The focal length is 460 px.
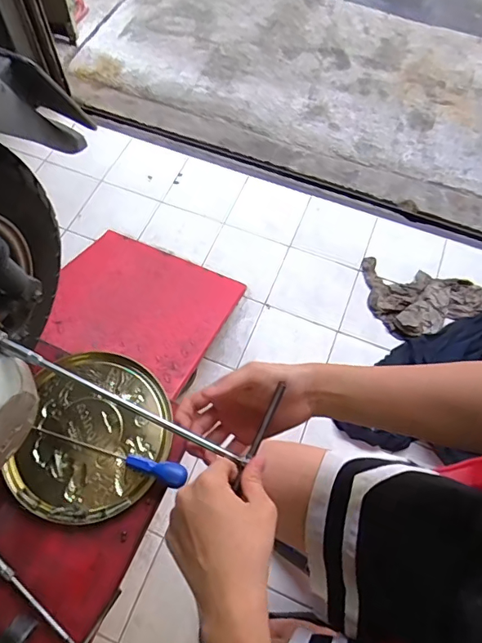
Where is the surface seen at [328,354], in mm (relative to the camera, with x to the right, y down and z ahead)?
(218, 82, 1177)

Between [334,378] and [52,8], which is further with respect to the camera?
[52,8]

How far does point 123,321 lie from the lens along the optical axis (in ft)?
3.470

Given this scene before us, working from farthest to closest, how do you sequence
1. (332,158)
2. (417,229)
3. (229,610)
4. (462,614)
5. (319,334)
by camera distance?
(332,158), (417,229), (319,334), (462,614), (229,610)

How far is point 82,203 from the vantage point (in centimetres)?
132.1

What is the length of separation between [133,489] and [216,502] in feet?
1.186

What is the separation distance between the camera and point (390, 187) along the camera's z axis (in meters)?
1.466

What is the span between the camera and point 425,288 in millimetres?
1221

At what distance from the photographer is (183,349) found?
3.366 ft

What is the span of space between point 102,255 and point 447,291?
0.902m

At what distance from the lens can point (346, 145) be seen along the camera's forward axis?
5.125 feet

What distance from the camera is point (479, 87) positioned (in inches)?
68.87

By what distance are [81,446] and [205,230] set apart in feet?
2.504

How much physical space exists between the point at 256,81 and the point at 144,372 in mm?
1345

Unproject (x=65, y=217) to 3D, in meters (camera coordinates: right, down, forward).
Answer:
(-0.502, -0.296, 1.299)

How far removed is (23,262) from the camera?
0.606 meters

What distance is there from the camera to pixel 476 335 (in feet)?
3.875

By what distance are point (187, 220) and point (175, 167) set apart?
0.729ft

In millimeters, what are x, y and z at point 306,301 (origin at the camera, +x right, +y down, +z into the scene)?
(171, -52, 1232)

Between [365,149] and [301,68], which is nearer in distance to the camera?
[365,149]

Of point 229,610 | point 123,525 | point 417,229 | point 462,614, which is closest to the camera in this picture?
point 229,610

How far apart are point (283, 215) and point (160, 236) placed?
1.214ft

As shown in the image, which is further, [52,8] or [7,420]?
[52,8]
